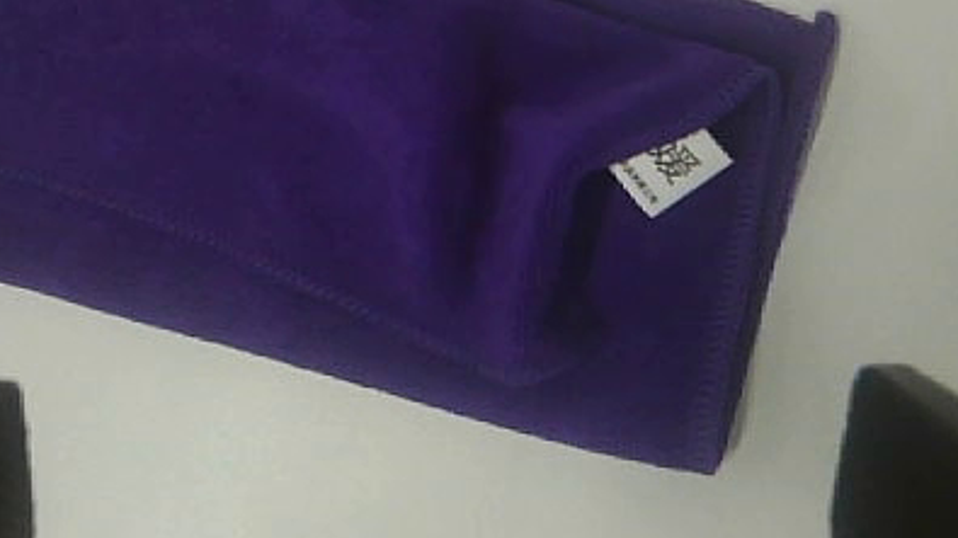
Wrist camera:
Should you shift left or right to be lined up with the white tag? Right
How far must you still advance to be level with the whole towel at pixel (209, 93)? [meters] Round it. 0.20 m
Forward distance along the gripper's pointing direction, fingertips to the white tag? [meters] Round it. 0.17 m
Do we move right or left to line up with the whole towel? Left
